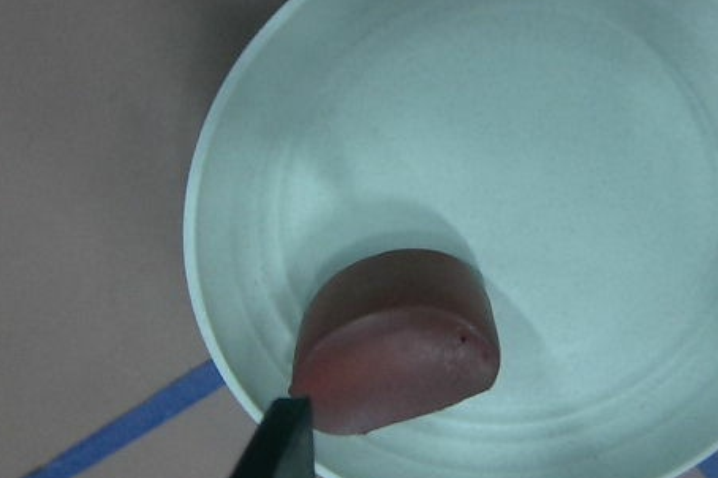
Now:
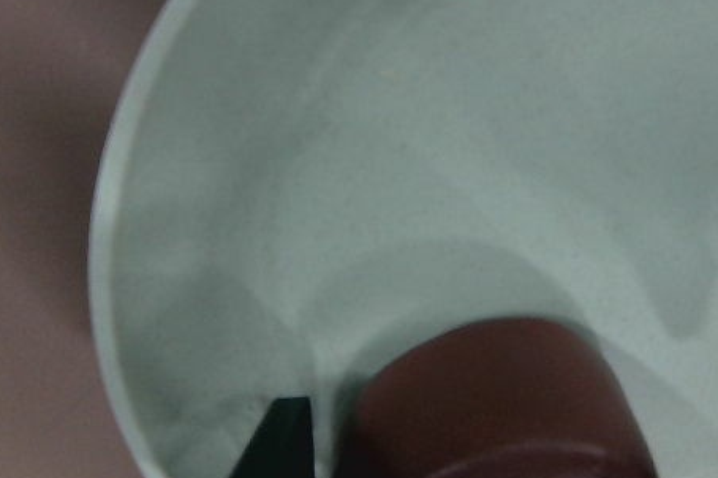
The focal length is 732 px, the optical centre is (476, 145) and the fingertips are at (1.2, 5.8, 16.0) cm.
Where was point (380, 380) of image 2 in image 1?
[338, 276]
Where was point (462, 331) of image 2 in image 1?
[394, 252]
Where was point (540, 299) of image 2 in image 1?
[447, 244]
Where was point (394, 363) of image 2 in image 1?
[346, 268]
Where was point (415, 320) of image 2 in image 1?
[366, 245]
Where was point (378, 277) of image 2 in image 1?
[348, 211]
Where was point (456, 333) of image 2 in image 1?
[388, 252]
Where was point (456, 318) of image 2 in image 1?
[392, 247]
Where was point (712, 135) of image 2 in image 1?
[564, 152]
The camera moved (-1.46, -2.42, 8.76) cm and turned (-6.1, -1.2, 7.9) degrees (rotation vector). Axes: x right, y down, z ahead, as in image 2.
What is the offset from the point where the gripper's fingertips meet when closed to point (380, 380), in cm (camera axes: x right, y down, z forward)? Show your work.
Match in image 1: (338, 276)
Lens distortion: small
With the camera's turn undone = (338, 276) rotated by (6.1, 1.2, -7.9) degrees = (369, 213)
Parallax in y = 213 - 380 = -167 px
Pixels from centre = 213 - 145 = 68 px
Depth = (focal length · move down - pixels from centre · move ahead) / parallax = (732 · (-2.42) - 68 · 8.76) / (-167) = (-1771.44 - 595.68) / (-167) = -2367.12 / (-167) = 14.2 cm
Right of the camera = (x - centre x) · depth / focal length = (380 - 476) · 14.2 / 732 = -1.9 cm
Down from the camera = (y - centre y) · depth / focal length = (380 - 145) · 14.2 / 732 = 4.6 cm
Offset = (right, down, depth) - fingertips = (-1.9, 4.6, 14.2) - (1.2, 5.8, 16.0) = (-3.1, -1.2, -1.8) cm
Is that point where the fingertips would close? maybe
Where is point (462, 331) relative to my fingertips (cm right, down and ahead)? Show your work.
Match in image 1: (394, 252)
Lens distortion: small
With the camera's turn undone = (394, 252) rotated by (6.1, 1.2, -7.9) degrees = (420, 182)
Parallax in y = 182 - 331 = -149 px
Pixels from centre = 182 - 145 = 37 px
Depth = (focal length · move down - pixels from centre · move ahead) / parallax = (732 · (-2.42) - 37 · 8.76) / (-149) = (-1771.44 - 324.12) / (-149) = -2095.56 / (-149) = 14.1 cm
Right of the camera = (x - centre x) · depth / focal length = (462 - 476) · 14.1 / 732 = -0.3 cm
Down from the camera = (y - centre y) · depth / focal length = (331 - 145) · 14.1 / 732 = 3.6 cm
Offset = (right, down, depth) - fingertips = (-0.3, 3.6, 14.1) - (1.2, 5.8, 16.0) = (-1.5, -2.2, -1.9) cm
Is that point where the fingertips would close? no
